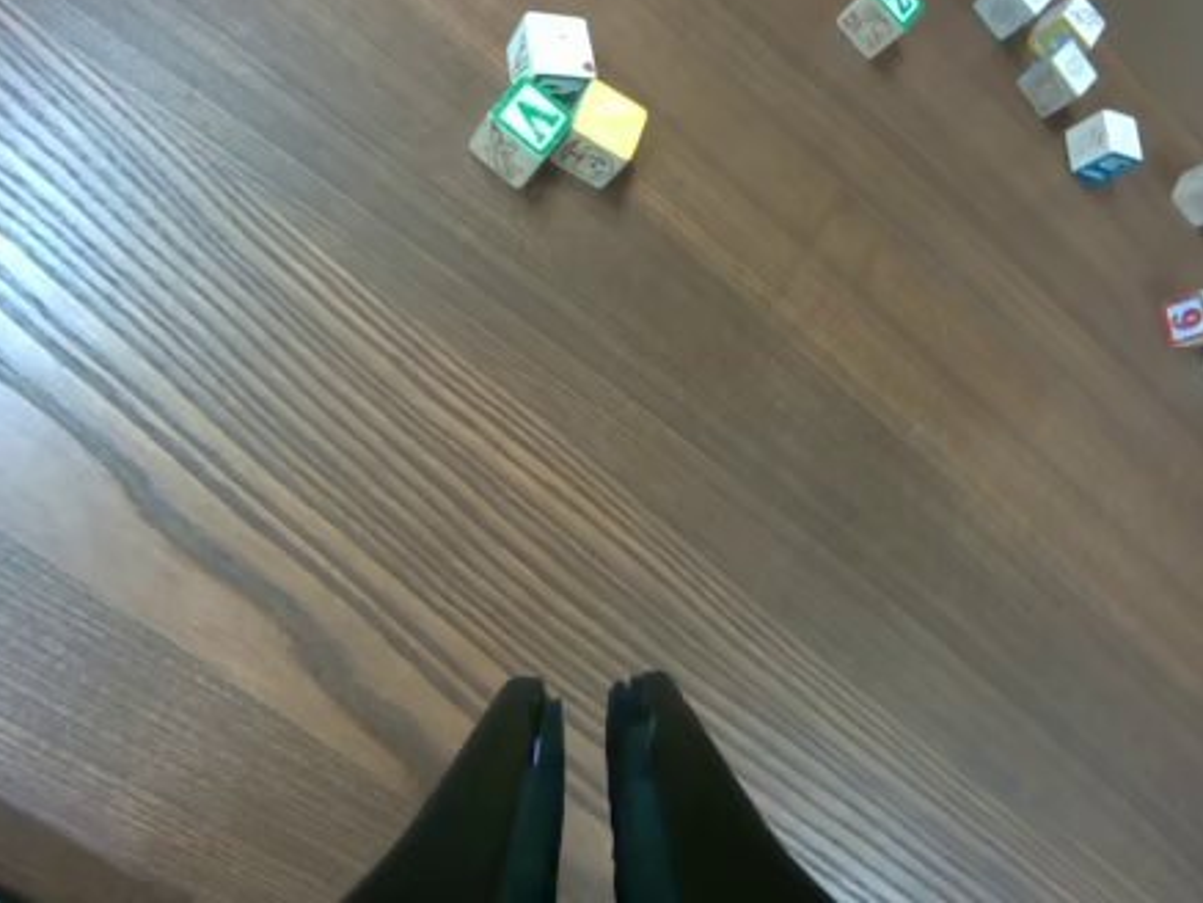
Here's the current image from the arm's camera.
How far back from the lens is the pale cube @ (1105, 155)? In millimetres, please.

556 millimetres

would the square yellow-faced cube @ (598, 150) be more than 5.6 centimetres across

no

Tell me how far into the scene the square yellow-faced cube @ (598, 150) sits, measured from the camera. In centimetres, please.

39.6 centimetres

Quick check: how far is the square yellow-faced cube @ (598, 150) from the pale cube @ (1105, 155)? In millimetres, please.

358 millimetres

